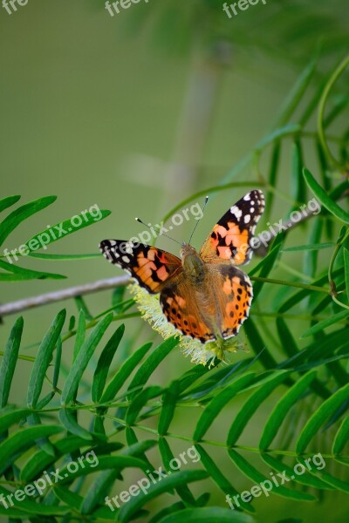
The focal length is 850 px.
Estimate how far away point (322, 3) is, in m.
0.403
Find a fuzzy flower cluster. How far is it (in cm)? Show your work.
Position in the image: (170, 330)
Opposite edges: (129, 288), (223, 360)
Size in pixels = sqrt((223 - 129)^2 + (360 - 288)^2) = 118 px
Real size ≈ 3.7 cm
Depth = focal length * real size / size in pixels = 850 * 3.7 / 118 = 26.7 cm
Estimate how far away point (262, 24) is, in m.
0.415
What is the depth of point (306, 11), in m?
0.405
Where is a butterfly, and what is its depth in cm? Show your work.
Position in the image: (199, 274)
Opposite edges: (150, 293), (251, 253)
Size in pixels = sqrt((251 - 150)^2 + (293 - 253)^2) = 109 px
Real size ≈ 3.5 cm
Depth = focal length * real size / size in pixels = 850 * 3.5 / 109 = 27.3 cm
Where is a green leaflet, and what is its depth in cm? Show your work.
Position in the image: (44, 359)
Opposite edges: (28, 406), (63, 309)
Size in pixels = sqrt((63 - 28)^2 + (406 - 309)^2) = 103 px
Real size ≈ 2.9 cm
Depth = focal length * real size / size in pixels = 850 * 2.9 / 103 = 23.9 cm
